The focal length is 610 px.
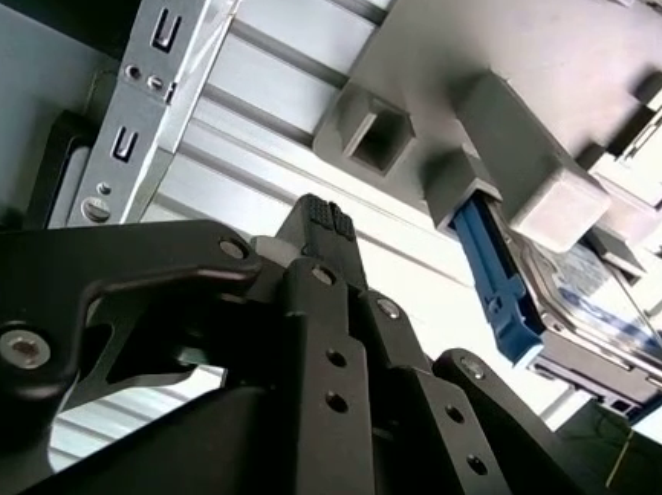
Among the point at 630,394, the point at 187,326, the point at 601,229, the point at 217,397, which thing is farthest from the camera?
the point at 601,229

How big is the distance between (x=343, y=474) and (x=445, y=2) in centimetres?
30.4

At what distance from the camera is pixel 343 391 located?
3.45 inches

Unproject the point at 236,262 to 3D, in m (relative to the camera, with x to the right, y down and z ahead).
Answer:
(-0.018, 0.003, 0.112)

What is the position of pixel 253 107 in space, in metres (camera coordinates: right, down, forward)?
(-0.046, -0.082, 0.357)

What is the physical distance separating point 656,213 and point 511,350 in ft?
0.614

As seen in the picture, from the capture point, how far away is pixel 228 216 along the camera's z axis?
393 mm

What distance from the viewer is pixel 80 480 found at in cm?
6.1

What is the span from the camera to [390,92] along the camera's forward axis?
0.350 meters

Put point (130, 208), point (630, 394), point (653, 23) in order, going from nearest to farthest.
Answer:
point (130, 208)
point (630, 394)
point (653, 23)

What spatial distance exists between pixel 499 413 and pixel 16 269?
3.34 inches

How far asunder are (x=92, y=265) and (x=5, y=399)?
0.029 metres

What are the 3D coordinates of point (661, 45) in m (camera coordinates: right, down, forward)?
(0.175, -0.108, 0.340)

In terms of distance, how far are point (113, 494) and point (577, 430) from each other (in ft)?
5.679

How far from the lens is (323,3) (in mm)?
329

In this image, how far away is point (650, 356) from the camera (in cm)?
27.9

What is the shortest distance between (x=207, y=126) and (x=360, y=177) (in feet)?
0.320

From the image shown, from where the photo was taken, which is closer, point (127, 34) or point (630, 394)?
point (127, 34)

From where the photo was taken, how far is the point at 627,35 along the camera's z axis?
1.108 ft

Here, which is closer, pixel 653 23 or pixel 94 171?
pixel 94 171

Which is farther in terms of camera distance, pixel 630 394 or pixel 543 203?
pixel 630 394

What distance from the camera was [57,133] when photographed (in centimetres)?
18.7

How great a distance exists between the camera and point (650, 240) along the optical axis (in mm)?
409
